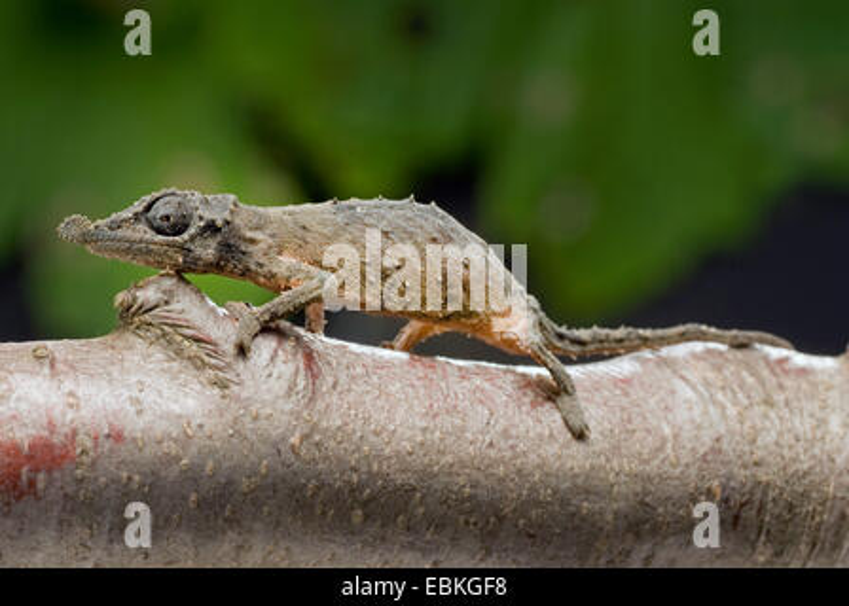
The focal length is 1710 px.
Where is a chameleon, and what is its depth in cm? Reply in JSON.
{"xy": [307, 275], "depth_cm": 18.1}
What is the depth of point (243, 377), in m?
0.161
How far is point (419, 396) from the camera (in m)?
0.170
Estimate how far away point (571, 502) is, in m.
0.172
